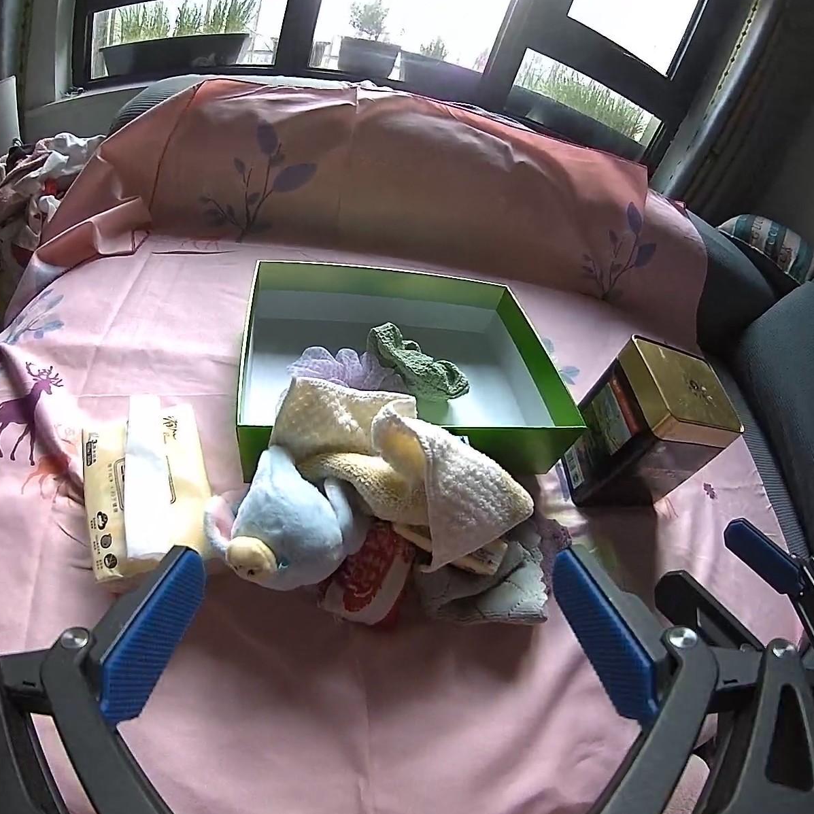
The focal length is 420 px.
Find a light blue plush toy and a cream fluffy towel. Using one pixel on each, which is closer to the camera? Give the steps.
Light blue plush toy: pixel (292, 533), depth ≈ 20.3 cm
Cream fluffy towel: pixel (322, 419), depth ≈ 24.7 cm
Comparison: 20.3 < 24.7
Closer to the camera: light blue plush toy
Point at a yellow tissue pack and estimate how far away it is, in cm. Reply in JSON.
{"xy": [103, 444], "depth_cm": 23.8}
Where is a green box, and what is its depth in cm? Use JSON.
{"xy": [519, 413], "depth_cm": 40.7}
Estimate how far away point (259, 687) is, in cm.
22.1
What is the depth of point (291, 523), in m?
0.20
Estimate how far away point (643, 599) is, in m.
0.31
